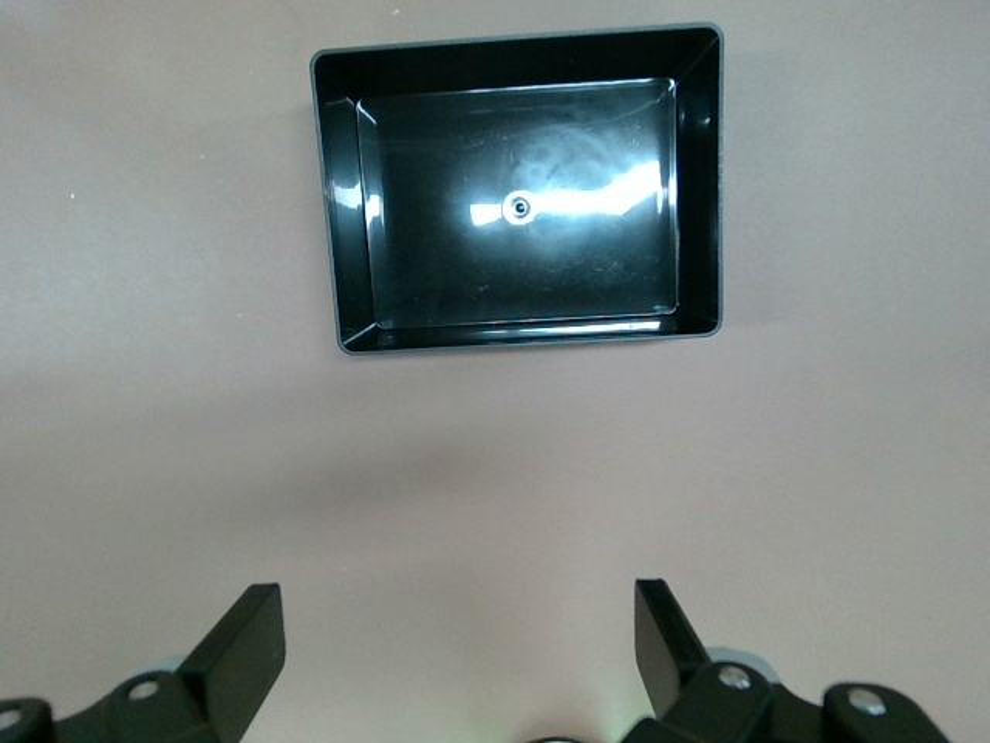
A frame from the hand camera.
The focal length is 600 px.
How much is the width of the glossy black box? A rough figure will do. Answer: roughly 33 centimetres
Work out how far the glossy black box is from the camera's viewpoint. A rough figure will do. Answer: The camera is 57 centimetres from the glossy black box.
